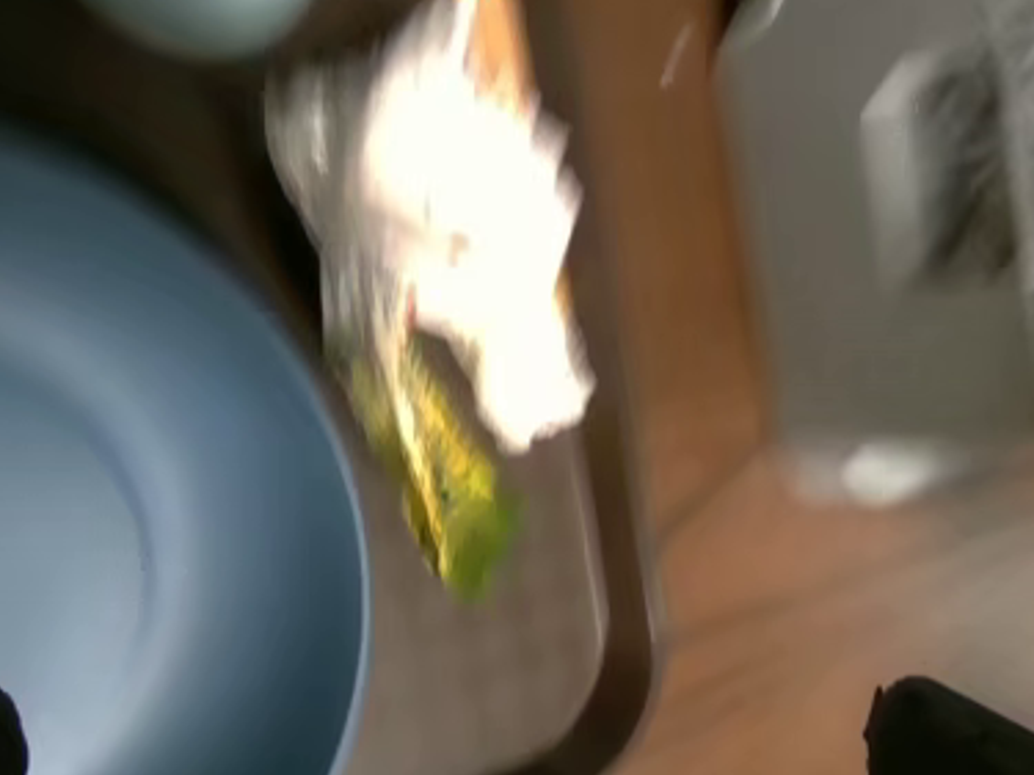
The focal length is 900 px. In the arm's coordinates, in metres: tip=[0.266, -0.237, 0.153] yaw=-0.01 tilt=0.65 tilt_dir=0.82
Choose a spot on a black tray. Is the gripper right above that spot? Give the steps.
Black tray: pixel (511, 682)
Going straight down, the gripper lands at: (175, 547)
Gap right in the picture ~ 0.105 m
Gap up in the picture ~ -0.050 m
Picture right, in the arm's axes = (cos(yaw), sin(yaw)) = (cos(-0.01), sin(-0.01)) = (1.000, -0.010)
Picture up, in the arm's axes = (-sin(yaw), cos(yaw)) = (0.010, 1.000)
Move = gap right * picture right + gap up * picture up = 0.105 * (1.000, -0.010) + (-0.050) * (0.010, 1.000) = (0.104, -0.051) m
Goal = tip + move = (0.266, -0.237) + (0.104, -0.051) = (0.370, -0.288) m
Length of the move = sqrt(0.104**2 + (-0.051)**2) = 0.116 m
Lined up (within 0.02 m)? 0.116 >= 0.02, so no
